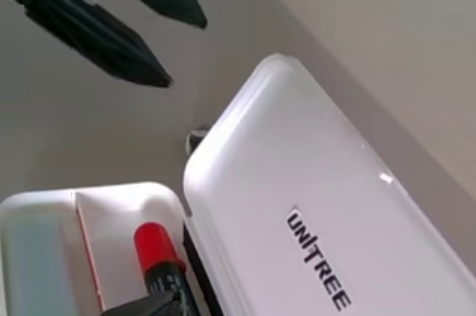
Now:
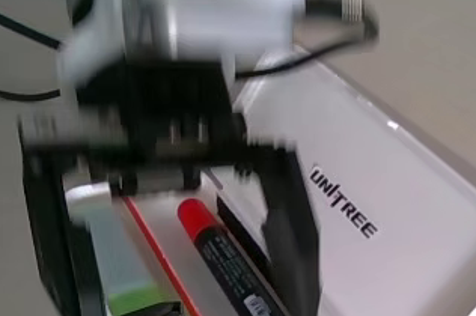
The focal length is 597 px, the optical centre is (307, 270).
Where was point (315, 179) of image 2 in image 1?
[292, 225]
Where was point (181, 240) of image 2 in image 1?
[129, 272]
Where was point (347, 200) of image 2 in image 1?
[323, 258]
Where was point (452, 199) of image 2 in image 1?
[447, 285]
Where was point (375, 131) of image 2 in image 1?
[368, 181]
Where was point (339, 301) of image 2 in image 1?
out of view
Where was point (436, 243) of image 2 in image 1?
out of view
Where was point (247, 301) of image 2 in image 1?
out of view
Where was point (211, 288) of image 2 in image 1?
out of view
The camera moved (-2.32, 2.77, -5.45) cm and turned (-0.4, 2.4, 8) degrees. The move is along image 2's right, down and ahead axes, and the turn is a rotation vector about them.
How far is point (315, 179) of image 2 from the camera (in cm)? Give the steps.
In image 1: (292, 225)
Lens distortion: small
Corrected for the turn = (292, 225) rotated by (0.4, -2.4, -8) degrees = (261, 225)
Disparity in x = 261 - 315 = -54 px
Pixels from centre = 261 - 307 = -46 px
Depth = (focal length · move right - pixels from centre · move ahead) / disparity = (597 · (-2.32) - (-46) · (-5.45)) / (-54) = (-1385.04 - 250.7) / (-54) = -1635.74 / (-54) = 30.3 cm
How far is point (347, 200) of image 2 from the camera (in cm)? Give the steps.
In image 1: (323, 258)
Lens distortion: small
Corrected for the turn = (323, 258) rotated by (0.4, -2.4, -8) degrees = (296, 253)
Disparity in y = 253 - 200 = 53 px
Pixels from centre = 253 - 270 = -17 px
Depth = (focal length · move down - pixels from centre · move ahead) / disparity = (597 · 2.77 - (-17) · (-5.45)) / 53 = (1653.69 - 92.65) / 53 = 1561.04 / 53 = 29.5 cm
